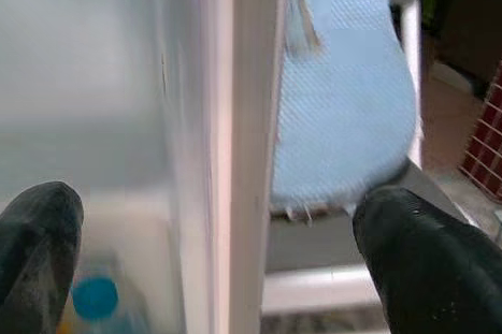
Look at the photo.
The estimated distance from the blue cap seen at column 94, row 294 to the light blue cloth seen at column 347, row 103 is 362 mm.
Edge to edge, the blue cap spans 30 mm.
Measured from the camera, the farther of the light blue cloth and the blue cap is the light blue cloth.
